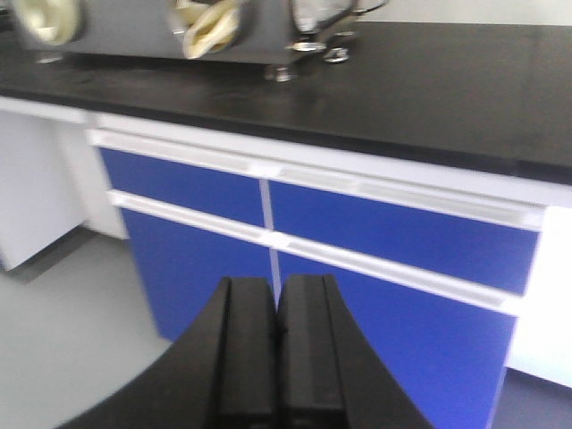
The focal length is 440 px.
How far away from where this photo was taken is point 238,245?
32.60 inches

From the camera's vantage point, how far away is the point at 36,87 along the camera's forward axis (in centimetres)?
91.0

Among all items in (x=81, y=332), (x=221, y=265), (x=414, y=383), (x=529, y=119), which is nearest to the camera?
(x=529, y=119)

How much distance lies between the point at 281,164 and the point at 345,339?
1.940 ft

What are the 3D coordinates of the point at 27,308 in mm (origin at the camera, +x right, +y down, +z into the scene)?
(-820, 377, 1468)

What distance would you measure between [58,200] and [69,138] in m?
0.243

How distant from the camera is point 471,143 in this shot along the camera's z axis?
1.748 feet

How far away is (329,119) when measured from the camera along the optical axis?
63.9 centimetres

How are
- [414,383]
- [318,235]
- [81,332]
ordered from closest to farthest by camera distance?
[318,235]
[414,383]
[81,332]

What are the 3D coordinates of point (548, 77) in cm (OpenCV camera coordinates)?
(43.0, -18.5, 69.9)

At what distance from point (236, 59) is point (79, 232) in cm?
134.2

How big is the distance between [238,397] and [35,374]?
4.642ft

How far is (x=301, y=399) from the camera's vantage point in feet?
0.248

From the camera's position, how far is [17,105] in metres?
0.971

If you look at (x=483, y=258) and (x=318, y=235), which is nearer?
(x=483, y=258)

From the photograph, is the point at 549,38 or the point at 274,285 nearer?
the point at 274,285

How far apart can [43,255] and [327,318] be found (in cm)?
187.7

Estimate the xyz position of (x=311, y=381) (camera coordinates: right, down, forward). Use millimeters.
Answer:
(6, 34, 80)

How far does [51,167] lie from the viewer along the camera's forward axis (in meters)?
1.567

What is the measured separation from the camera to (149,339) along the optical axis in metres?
1.320

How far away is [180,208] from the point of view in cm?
85.5

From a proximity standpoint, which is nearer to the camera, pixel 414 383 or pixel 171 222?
pixel 414 383

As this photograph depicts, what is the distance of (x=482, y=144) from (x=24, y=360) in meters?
1.343
